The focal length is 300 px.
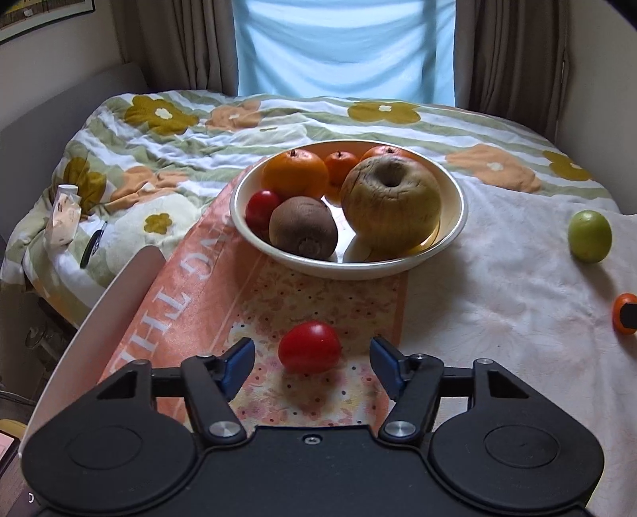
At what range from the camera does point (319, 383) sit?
164mm

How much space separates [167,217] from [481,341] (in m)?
0.632

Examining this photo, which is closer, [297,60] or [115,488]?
[115,488]

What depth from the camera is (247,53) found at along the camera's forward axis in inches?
47.58

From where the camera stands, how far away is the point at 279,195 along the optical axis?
0.238m

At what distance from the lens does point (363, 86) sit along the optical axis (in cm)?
126.4

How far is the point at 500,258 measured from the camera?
21.3 centimetres

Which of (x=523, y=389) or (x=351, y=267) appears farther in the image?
(x=351, y=267)

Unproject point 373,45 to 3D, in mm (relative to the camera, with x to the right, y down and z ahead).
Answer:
(299, -1129, 1099)

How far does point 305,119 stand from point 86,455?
3.372ft

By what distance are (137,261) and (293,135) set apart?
2.555ft

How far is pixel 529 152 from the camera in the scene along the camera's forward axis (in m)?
0.755

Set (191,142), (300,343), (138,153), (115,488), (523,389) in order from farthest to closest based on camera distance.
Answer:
(191,142) > (138,153) > (300,343) > (523,389) > (115,488)

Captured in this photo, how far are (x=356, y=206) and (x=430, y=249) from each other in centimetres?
5.7

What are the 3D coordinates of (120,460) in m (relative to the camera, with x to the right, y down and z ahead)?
(-0.040, 0.038, 0.043)

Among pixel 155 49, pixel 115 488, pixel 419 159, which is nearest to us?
pixel 115 488

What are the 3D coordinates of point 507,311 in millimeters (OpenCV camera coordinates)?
(142, 25, 181)

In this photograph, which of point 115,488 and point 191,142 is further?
point 191,142

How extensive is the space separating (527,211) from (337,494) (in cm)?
33.0

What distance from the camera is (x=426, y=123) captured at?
2.796ft

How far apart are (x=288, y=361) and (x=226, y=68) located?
1.605 m

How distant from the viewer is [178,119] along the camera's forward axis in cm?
96.9

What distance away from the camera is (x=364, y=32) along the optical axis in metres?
1.053
